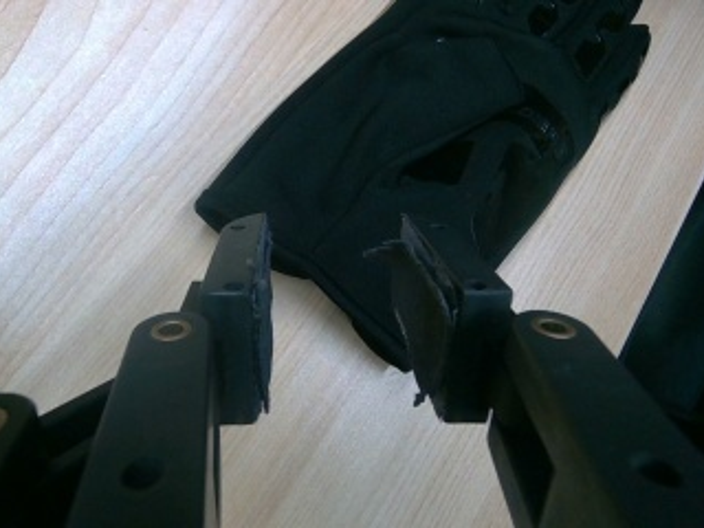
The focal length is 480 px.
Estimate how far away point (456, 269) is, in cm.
8.5
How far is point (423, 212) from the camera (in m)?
0.16
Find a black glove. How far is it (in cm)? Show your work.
Pixel: (438, 126)
Edge pixels: (345, 46), (540, 211)
Apparent size = √((540 - 345)² + (211 - 46)²) = 255 px
True size ≈ 9.7 cm
Depth = focal length · true size / apparent size = 480 · 9.7 / 255 = 18.3 cm
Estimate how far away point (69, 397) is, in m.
0.15
